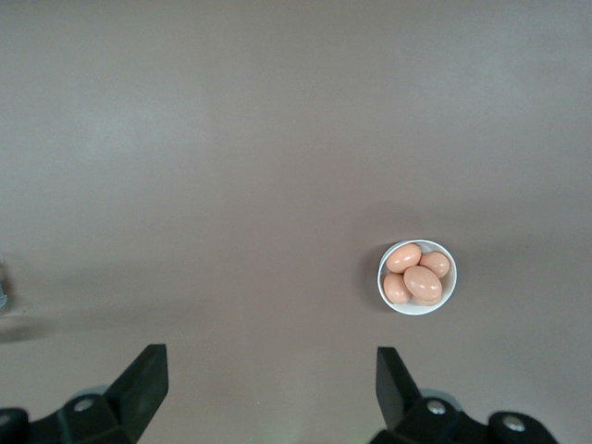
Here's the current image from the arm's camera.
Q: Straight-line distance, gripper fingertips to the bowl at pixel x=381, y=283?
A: Roughly 42.3 cm.
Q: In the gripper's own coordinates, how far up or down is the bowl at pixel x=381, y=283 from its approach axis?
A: 8.0 cm down.
